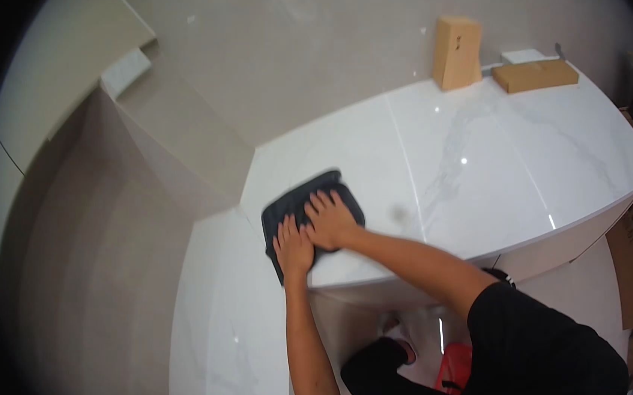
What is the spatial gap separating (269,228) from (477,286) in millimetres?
518

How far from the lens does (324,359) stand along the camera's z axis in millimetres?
334

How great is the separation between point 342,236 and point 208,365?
0.545 meters

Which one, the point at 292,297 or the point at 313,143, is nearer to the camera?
the point at 292,297

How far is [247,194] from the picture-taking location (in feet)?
2.538

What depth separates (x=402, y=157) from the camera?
0.525m

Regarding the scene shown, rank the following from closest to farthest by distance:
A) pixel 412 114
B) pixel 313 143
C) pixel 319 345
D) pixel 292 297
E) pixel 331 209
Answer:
pixel 319 345 → pixel 292 297 → pixel 331 209 → pixel 412 114 → pixel 313 143

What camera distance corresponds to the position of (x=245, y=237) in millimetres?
660

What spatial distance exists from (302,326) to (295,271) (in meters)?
0.113

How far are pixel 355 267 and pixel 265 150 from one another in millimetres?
621

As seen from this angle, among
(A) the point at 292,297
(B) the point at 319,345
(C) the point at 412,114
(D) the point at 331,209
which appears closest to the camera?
(B) the point at 319,345

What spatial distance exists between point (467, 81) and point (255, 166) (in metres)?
0.791

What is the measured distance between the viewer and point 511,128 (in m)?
0.387

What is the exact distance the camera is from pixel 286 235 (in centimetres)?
55.4

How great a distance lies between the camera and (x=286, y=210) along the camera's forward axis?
621 mm

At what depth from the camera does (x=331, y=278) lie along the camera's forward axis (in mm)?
449

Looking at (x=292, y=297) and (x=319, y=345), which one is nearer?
(x=319, y=345)

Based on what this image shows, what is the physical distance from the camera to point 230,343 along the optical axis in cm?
48.4

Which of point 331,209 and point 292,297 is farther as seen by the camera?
point 331,209

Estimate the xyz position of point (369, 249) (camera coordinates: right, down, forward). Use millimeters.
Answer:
(90, 90, 384)

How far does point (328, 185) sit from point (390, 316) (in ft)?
2.604

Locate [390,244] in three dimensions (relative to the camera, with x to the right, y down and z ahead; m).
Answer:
(0.119, 0.077, 0.357)

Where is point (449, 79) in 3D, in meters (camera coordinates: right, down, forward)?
(0.376, -0.349, 0.525)
